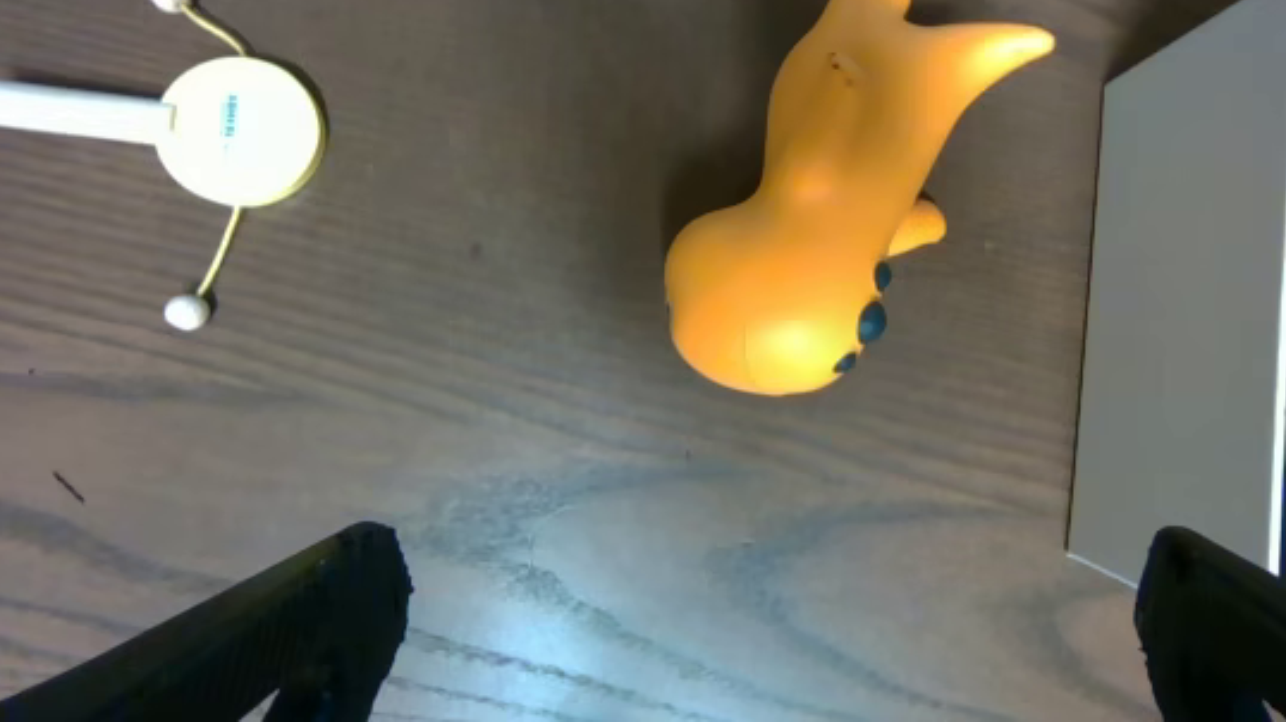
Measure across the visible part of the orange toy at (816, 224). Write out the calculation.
Physical size ≈ 13.0 cm
Opposite edges: (719, 384), (937, 27)
Size in pixels = √((937 - 719)² + (384 - 27)²) = 418 px
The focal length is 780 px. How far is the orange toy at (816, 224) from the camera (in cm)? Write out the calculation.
Depth = focal length · physical size / size in pixels = 780 · 13.0 / 418 = 24.3 cm
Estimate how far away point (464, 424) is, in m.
0.268
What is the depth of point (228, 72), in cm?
26.0
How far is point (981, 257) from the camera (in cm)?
29.8
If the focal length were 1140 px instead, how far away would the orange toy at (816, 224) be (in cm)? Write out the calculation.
Depth = focal length · physical size / size in pixels = 1140 · 13.0 / 418 = 35.5 cm
